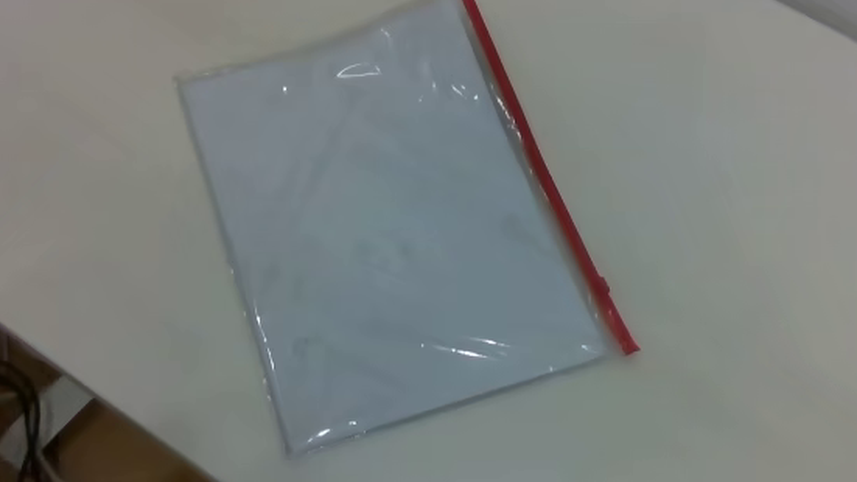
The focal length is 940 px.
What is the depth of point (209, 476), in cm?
57.9
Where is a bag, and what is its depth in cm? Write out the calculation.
Location: (395, 226)
Opposite edges: (230, 262), (546, 167)
Apparent span = sqrt((546 - 230)^2 + (262 - 167)^2) = 330 px
True span ≈ 23.2 cm
Depth = focal length * true span / apparent span = 940 * 23.2 / 330 = 66.1 cm
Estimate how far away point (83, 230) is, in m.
0.648
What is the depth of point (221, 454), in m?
0.583
